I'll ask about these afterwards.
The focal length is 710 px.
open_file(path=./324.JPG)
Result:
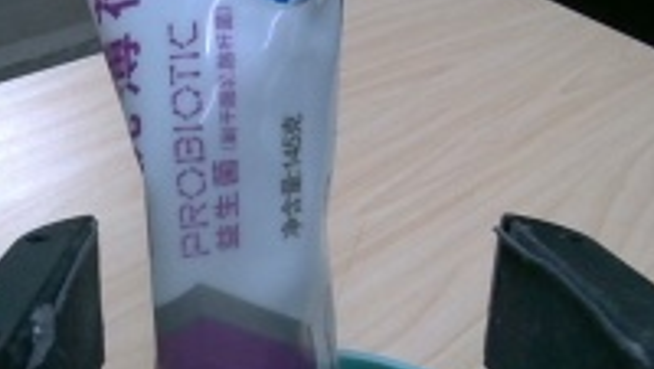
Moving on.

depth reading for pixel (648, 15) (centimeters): 70.0
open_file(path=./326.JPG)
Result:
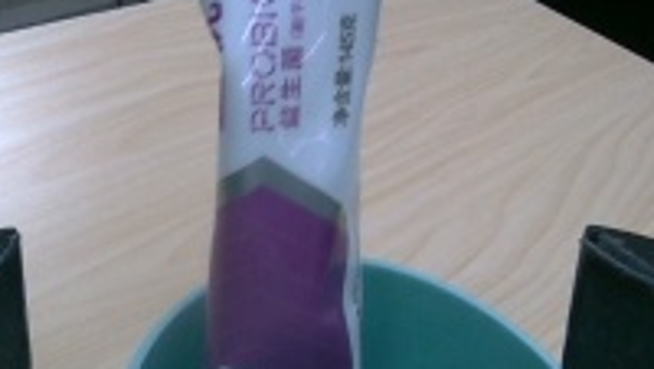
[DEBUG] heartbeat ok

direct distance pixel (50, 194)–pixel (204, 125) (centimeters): 8.7
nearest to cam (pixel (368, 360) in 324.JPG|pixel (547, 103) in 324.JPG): pixel (368, 360) in 324.JPG
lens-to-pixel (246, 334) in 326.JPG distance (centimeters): 10.9
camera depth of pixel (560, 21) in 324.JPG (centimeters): 51.4
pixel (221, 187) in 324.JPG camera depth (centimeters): 7.3
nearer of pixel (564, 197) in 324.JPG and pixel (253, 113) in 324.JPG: pixel (253, 113) in 324.JPG
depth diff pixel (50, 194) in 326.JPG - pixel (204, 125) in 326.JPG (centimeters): -6.1
